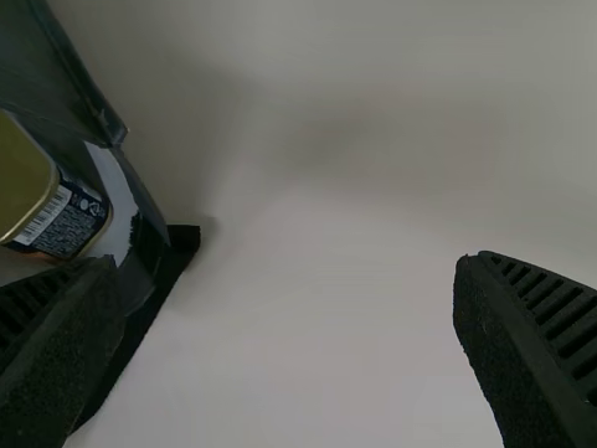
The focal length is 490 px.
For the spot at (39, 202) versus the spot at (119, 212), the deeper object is the spot at (119, 212).
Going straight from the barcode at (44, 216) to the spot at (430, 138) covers 206 millimeters.
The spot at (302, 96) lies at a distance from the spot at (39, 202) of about 152 millimeters.
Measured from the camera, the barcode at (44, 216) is 261 millimeters away.
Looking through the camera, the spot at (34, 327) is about 87 millimeters away.
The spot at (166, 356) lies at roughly 268 millimeters from the camera.
